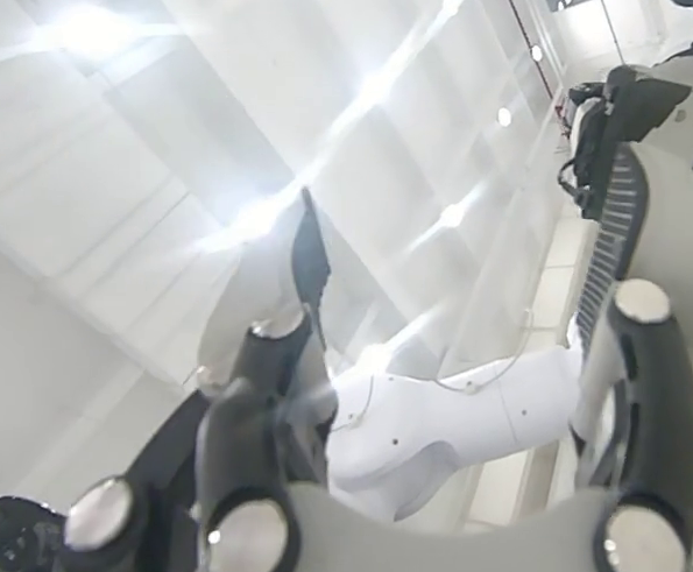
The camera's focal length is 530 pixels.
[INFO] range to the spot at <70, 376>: 4938 mm
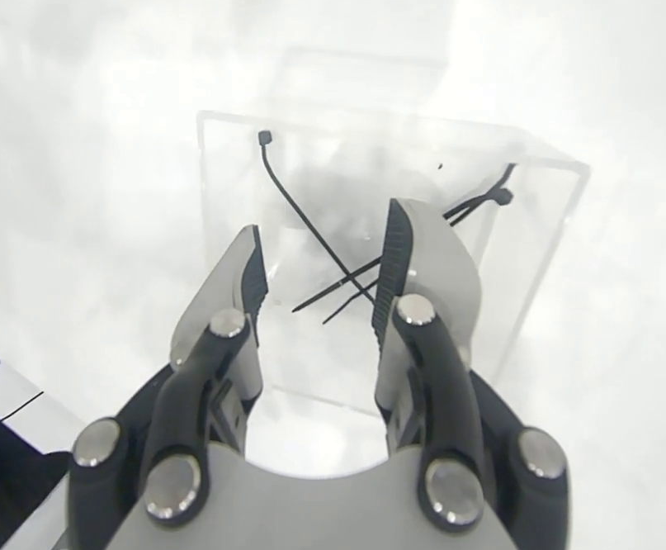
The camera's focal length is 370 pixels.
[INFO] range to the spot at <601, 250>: 126 mm
